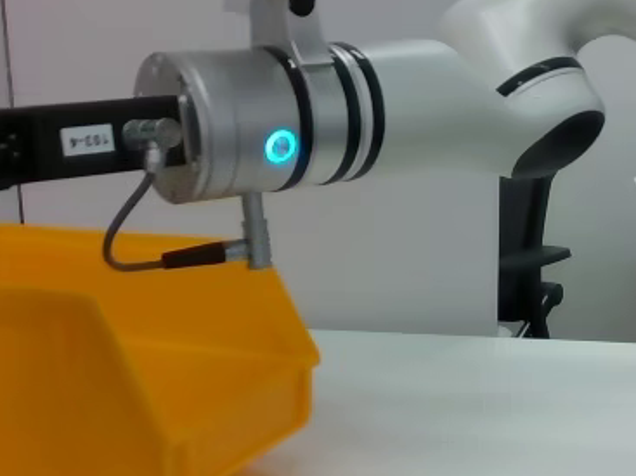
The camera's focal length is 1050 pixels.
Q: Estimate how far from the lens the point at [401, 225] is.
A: Approx. 33.3 in
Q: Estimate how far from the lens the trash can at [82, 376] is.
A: Approx. 18.0 in
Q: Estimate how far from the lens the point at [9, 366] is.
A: Approx. 18.8 in
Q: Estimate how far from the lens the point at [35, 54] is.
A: Approx. 34.6 in
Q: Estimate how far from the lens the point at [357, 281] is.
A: Approx. 34.0 in
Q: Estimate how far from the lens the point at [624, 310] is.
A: Approx. 107.5 in
